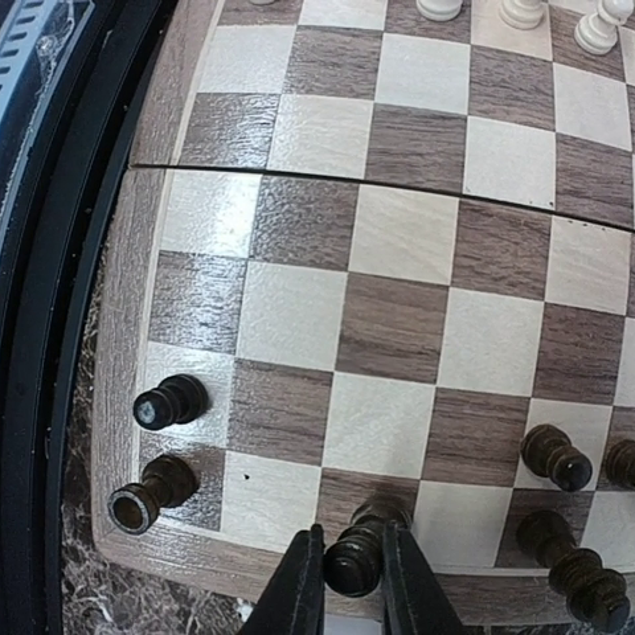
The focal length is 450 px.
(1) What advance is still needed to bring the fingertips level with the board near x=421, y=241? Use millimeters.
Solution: 68
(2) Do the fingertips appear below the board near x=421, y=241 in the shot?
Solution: yes
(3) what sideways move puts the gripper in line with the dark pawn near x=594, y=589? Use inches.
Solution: 2.3 right
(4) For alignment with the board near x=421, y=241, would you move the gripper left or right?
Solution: right
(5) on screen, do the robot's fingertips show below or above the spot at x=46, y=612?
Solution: above
